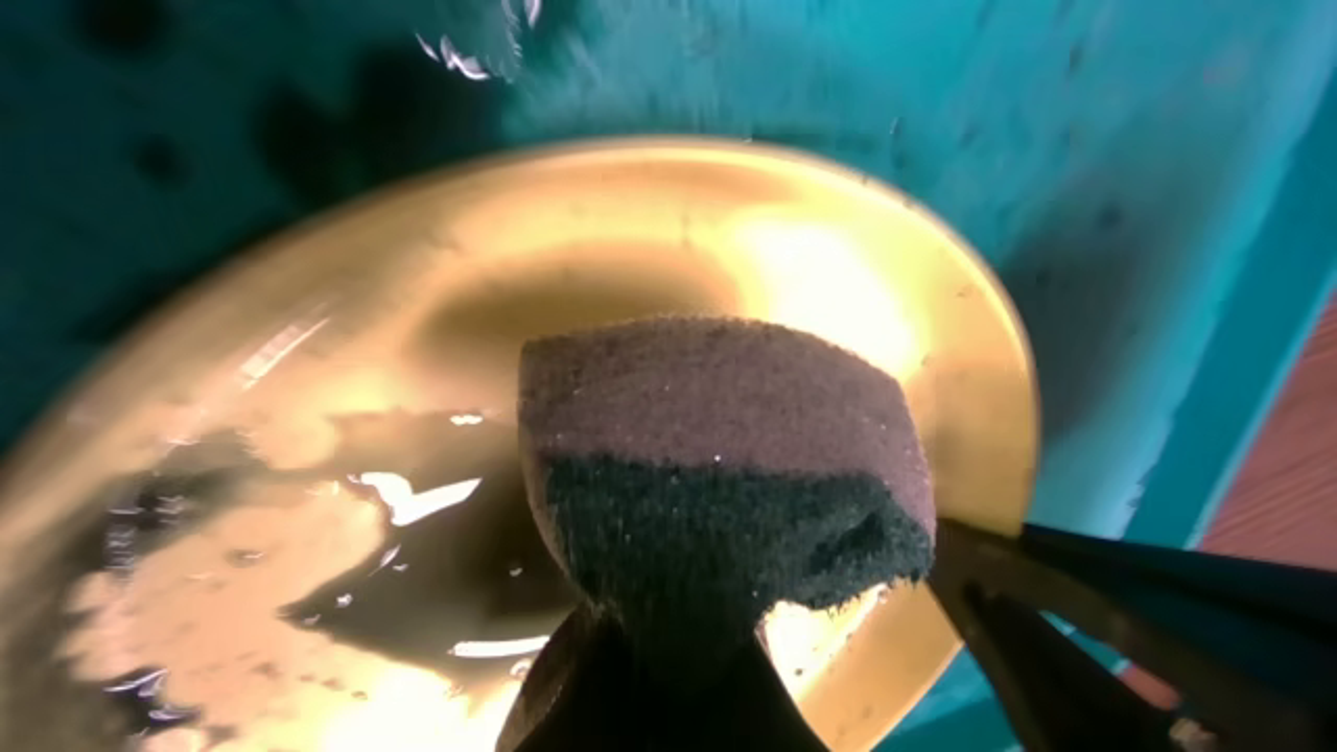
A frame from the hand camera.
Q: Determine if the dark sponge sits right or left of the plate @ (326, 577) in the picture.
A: right
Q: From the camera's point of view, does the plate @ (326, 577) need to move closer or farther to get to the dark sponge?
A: closer
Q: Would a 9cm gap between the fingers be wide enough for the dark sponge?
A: yes
